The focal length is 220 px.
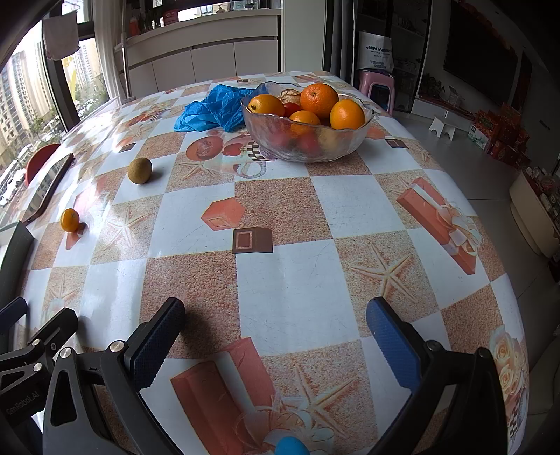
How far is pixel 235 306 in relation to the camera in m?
0.114

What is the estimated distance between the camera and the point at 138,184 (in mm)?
174

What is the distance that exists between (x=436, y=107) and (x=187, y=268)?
2.639 meters

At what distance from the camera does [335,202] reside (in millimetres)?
159

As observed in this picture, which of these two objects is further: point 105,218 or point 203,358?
point 105,218

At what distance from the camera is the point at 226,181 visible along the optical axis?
6.84 inches

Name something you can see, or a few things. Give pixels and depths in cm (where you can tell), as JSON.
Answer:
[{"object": "small yellow-orange fruit", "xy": [70, 220]}, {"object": "crumpled blue plastic bag", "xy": [213, 108], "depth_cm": 21.2}, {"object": "dark phone", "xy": [49, 189]}, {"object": "pink stool", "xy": [376, 87], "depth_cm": 115.0}, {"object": "glass bowl", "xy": [344, 145]}, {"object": "round tan fruit", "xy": [139, 170], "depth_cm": 16.4}]

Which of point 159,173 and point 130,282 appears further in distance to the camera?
point 159,173

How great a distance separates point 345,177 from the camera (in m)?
0.178

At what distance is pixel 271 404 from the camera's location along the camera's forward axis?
0.083 metres

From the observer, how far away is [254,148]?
20.5 centimetres

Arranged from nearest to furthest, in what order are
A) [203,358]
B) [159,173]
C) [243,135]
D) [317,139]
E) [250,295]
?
1. [203,358]
2. [250,295]
3. [317,139]
4. [159,173]
5. [243,135]

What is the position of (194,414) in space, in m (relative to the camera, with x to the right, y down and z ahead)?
(-0.041, 0.090, 0.077)

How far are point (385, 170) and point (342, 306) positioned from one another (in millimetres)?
144

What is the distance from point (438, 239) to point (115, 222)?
10.67 inches

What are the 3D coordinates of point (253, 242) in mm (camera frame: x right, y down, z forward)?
(-13, 2, 138)

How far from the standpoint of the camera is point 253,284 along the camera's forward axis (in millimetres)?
122

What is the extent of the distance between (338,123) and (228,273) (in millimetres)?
154
